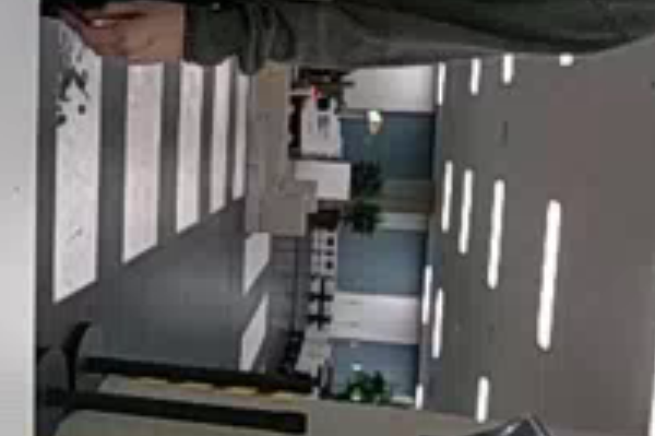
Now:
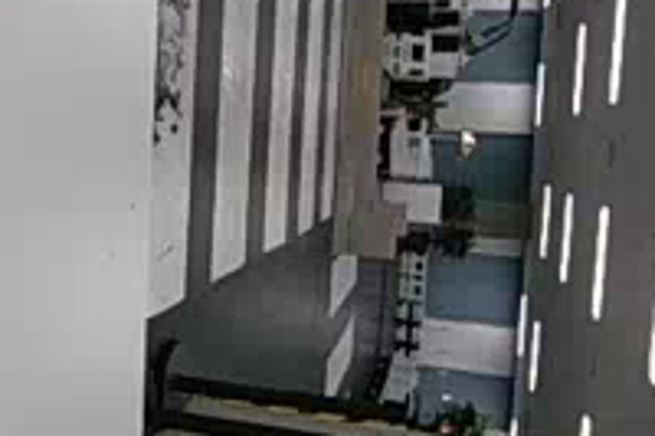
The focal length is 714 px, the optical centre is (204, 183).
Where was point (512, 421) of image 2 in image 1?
[418, 386]
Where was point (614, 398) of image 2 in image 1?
[508, 360]
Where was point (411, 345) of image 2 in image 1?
[323, 319]
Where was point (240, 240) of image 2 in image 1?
[152, 222]
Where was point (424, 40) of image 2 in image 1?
hidden
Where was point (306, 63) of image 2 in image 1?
hidden
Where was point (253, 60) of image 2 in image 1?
hidden
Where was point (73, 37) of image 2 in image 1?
out of view
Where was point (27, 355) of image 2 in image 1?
out of view
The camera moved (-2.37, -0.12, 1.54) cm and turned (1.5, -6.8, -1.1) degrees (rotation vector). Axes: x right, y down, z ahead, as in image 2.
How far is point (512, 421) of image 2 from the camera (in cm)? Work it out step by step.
Same point in image 1: (418, 386)
Lens distortion: small
With the camera's turn undone = (418, 386) rotated by (-1.5, 6.8, 1.1) degrees = (512, 421)
Disparity in x = 512 - 512 = 0 px, too small to triangulate
Depth by eye ~ 1198.6 cm
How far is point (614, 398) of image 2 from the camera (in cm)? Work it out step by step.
Same point in image 1: (508, 360)
Lens distortion: small
With the camera's turn undone = (508, 360) rotated by (-1.5, 6.8, 1.1) degrees = (613, 399)
Disparity in x = 613 - 614 = -1 px, too small to triangulate
Depth by eye ~ 668.3 cm
